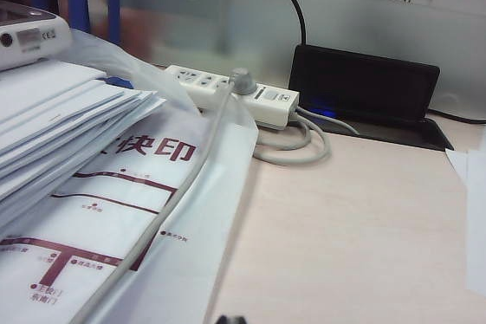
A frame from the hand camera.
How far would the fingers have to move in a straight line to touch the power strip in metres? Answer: roughly 0.431 meters
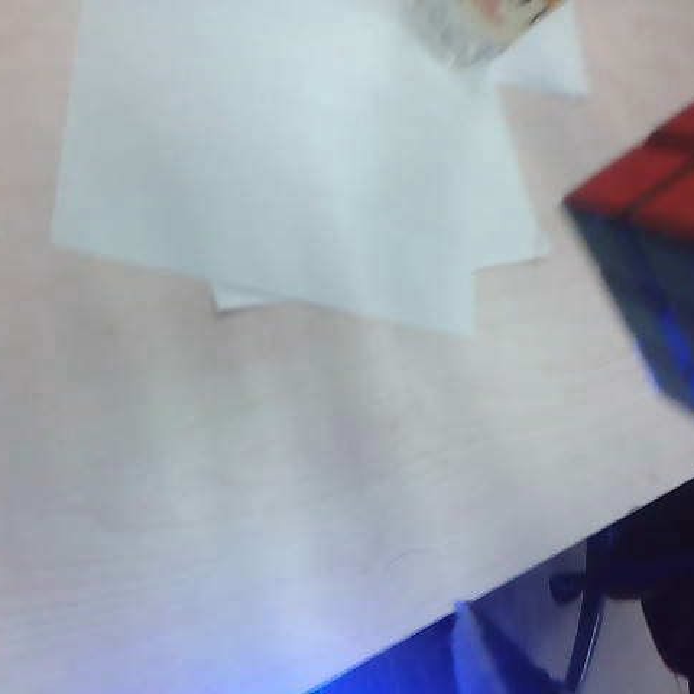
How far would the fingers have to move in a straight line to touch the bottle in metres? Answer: roughly 0.338 meters
